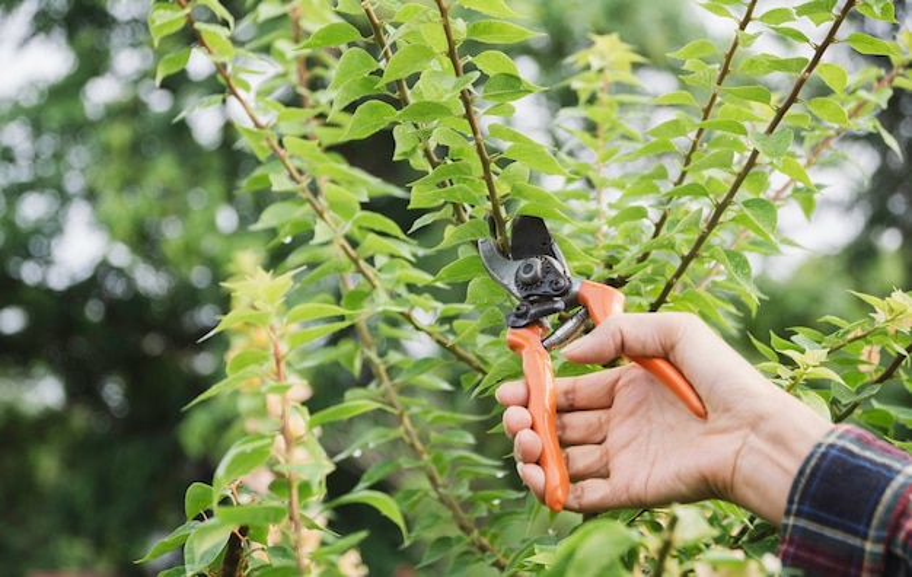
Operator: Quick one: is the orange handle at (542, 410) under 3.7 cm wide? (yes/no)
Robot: yes
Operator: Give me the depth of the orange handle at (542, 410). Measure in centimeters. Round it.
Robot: 86 cm
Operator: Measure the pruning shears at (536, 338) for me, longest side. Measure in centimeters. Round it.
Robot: 18 cm
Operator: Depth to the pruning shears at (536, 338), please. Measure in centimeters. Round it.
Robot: 88 cm
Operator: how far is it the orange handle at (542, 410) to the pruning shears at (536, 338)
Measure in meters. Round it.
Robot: 0.05 m
